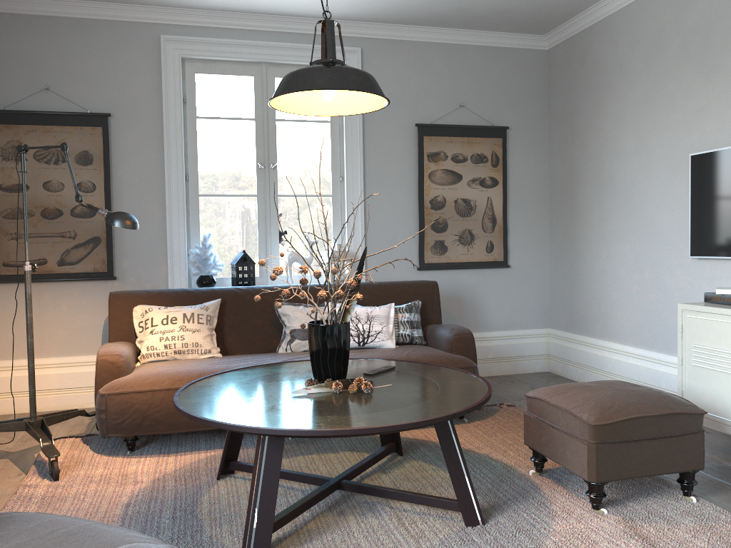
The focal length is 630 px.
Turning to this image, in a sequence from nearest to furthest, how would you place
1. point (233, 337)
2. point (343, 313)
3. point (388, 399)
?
1. point (388, 399)
2. point (343, 313)
3. point (233, 337)

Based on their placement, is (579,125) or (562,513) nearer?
(562,513)

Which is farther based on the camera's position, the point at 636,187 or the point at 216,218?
the point at 216,218

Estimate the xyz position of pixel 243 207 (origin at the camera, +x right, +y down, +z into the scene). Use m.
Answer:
(-0.89, -0.46, 4.65)

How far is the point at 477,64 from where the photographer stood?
5.04m

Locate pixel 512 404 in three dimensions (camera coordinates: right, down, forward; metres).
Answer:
(0.97, 0.89, 4.15)

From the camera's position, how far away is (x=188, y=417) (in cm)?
225

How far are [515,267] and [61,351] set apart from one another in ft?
11.4

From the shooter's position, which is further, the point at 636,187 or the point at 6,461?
the point at 636,187

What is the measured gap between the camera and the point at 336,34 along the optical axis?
186 inches

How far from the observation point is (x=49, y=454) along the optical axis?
294 centimetres

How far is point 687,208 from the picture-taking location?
3782mm

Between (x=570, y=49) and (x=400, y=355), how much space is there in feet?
9.44

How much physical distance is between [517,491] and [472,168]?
2.91 metres

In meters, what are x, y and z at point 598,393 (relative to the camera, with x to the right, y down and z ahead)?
(0.97, 0.51, 2.63)

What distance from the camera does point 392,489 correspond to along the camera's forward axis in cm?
256

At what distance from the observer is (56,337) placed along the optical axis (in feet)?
14.1

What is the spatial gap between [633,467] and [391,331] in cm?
178

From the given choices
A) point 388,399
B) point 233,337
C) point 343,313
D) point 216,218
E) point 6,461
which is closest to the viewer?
point 388,399

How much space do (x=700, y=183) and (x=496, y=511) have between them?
7.57 ft

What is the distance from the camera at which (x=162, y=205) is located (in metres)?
4.46

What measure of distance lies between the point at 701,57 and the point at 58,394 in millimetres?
4564

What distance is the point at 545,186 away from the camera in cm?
524
